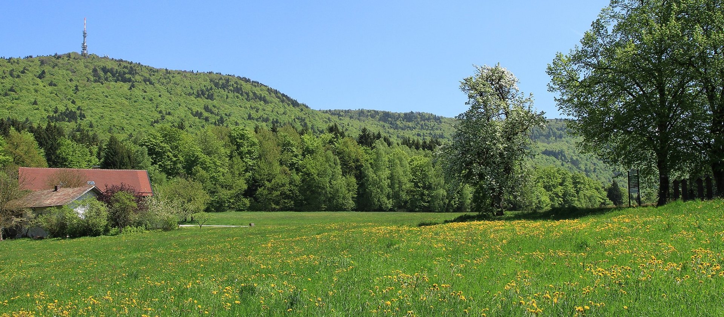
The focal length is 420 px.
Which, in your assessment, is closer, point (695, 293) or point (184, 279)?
point (695, 293)

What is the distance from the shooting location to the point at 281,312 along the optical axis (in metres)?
6.79

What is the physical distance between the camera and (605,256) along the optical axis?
9.69m

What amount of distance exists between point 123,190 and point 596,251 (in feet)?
182

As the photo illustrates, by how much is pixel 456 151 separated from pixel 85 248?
2993 centimetres

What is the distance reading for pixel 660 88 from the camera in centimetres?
2491

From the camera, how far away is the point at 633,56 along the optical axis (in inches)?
975

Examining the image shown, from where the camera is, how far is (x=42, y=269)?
21188 mm

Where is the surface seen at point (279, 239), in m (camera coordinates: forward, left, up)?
(25.97, 5.13, -5.03)

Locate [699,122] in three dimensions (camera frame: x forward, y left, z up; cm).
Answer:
(2420, -1958, 209)

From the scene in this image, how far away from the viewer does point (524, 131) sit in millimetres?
31828

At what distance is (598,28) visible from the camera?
1107 inches

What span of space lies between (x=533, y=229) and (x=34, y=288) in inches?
699

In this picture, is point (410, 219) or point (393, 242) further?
point (410, 219)

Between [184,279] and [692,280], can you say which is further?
[184,279]

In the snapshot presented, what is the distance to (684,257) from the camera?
28.7 ft

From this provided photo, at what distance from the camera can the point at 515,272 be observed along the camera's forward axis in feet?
28.8

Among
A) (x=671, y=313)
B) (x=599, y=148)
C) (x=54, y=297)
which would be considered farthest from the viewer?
(x=599, y=148)

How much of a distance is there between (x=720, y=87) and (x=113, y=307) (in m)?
31.8

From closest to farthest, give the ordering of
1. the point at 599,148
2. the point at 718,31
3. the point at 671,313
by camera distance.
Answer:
the point at 671,313 → the point at 718,31 → the point at 599,148

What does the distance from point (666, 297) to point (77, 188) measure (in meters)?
65.6

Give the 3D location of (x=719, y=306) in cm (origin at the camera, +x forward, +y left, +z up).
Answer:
(550, -470, -195)

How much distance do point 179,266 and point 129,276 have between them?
2.15m
